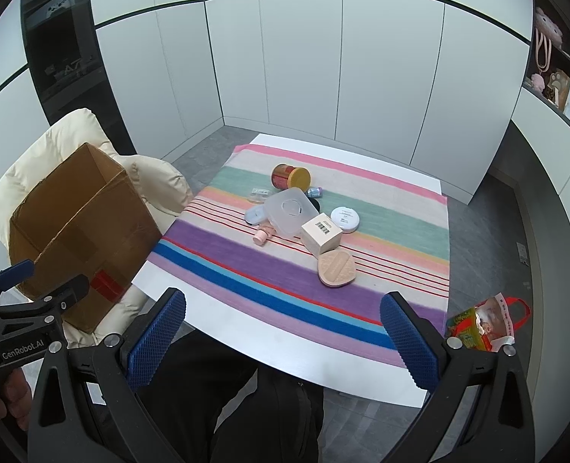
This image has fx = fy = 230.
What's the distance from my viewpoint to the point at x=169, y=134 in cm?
126.8 cm
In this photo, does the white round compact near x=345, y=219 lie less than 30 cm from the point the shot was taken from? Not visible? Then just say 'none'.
no
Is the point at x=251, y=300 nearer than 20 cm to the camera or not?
no
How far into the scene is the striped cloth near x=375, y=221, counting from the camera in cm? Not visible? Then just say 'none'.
44.5 cm
